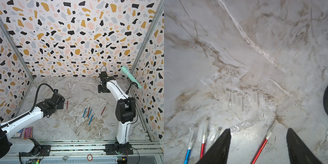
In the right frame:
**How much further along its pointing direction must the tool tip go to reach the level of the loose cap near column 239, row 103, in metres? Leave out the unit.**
0.110

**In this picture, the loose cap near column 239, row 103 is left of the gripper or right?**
left

